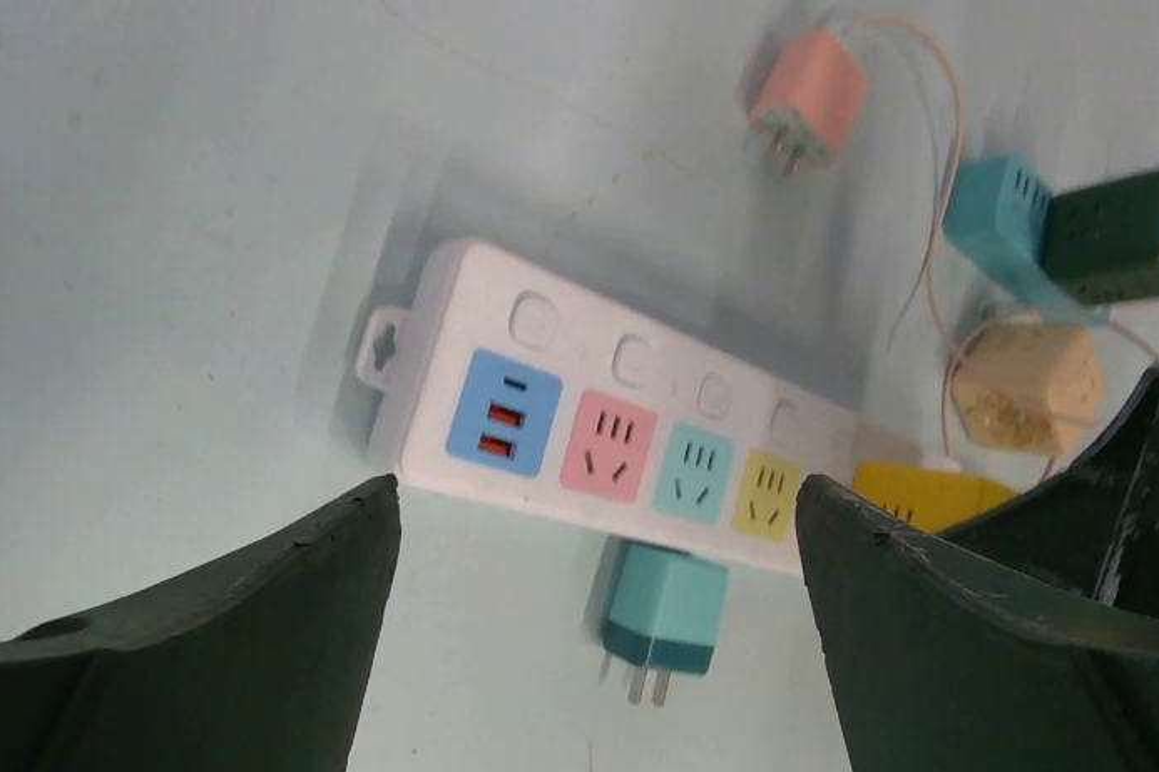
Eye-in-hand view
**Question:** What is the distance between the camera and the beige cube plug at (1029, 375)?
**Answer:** 39.0 cm

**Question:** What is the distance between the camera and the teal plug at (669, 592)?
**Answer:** 27.6 cm

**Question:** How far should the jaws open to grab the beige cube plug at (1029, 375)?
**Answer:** 8.1 cm

